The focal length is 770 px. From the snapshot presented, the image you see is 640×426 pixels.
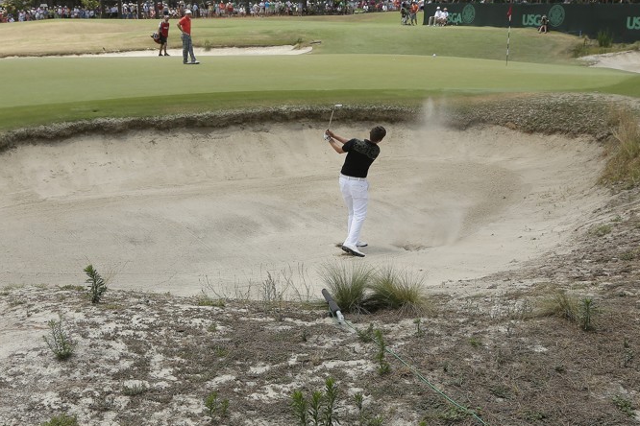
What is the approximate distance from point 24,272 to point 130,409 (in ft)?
19.3

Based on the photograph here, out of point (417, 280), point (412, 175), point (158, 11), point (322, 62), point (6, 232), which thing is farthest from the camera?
point (158, 11)

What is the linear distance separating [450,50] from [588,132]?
64.6 feet

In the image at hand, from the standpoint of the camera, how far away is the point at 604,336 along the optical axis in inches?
280

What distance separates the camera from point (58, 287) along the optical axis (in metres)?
8.66

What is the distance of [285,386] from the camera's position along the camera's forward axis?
6.22 metres

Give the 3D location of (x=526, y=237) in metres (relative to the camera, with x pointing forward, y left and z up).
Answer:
(12.69, -3.36, -0.41)

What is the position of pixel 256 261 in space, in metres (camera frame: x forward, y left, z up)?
(12.21, 1.02, -0.78)

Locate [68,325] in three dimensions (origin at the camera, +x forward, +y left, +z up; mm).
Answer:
(7053, 2342, -1052)

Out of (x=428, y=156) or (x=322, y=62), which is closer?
(x=428, y=156)

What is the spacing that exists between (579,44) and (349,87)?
2007 centimetres

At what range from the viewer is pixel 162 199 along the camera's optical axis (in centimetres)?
1515

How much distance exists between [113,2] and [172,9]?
34.4 ft

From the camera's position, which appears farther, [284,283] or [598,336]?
[284,283]

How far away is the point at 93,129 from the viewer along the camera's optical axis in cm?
1701

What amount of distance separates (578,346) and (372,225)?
7.95 m

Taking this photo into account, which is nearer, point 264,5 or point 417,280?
point 417,280

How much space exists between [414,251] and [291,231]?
2.48m

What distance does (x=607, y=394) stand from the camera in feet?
19.9

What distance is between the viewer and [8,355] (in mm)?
6440

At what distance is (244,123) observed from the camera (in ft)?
59.6

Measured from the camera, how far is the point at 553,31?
40678 mm

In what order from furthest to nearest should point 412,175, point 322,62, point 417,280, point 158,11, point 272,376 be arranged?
1. point 158,11
2. point 322,62
3. point 412,175
4. point 417,280
5. point 272,376
